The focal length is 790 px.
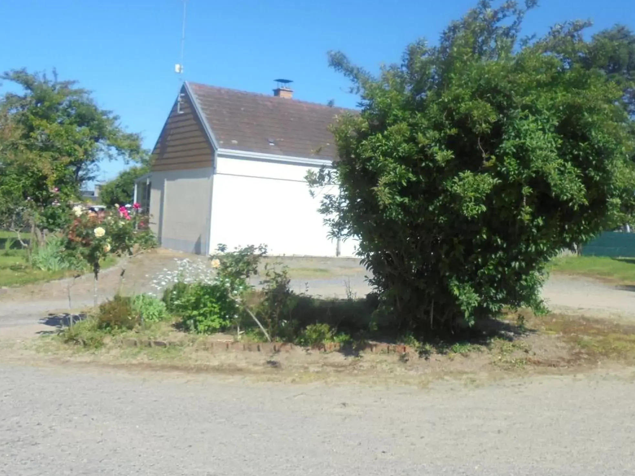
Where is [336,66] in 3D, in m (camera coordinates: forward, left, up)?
(9.79, -0.23, 2.13)

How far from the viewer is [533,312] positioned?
10.8 m

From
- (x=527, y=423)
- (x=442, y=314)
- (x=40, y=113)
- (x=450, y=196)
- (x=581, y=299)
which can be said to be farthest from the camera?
(x=40, y=113)

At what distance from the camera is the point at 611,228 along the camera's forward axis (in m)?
8.66

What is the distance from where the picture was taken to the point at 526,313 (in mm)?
12126

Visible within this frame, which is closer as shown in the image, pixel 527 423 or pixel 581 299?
pixel 527 423

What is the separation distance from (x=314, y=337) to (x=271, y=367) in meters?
0.84

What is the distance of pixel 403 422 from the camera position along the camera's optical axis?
271 inches

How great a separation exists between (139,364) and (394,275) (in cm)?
316

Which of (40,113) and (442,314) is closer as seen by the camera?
(442,314)

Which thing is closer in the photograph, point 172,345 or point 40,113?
point 172,345

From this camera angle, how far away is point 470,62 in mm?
8783

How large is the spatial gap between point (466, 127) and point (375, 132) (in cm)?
110

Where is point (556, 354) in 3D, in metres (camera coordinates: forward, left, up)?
(9.49, -2.91, -1.42)

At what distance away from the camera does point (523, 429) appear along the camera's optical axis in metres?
6.57

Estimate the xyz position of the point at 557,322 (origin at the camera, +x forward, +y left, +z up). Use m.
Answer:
(11.73, -3.62, -1.27)

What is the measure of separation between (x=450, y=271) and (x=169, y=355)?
11.2ft

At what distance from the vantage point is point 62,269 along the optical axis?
59.3 feet

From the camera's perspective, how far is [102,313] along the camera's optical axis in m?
10.4

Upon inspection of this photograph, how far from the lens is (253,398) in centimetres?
768

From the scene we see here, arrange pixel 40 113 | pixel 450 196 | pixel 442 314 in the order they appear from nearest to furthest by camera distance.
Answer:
1. pixel 450 196
2. pixel 442 314
3. pixel 40 113

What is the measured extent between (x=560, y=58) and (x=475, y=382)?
3.88 m

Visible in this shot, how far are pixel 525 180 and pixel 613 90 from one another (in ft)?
5.17
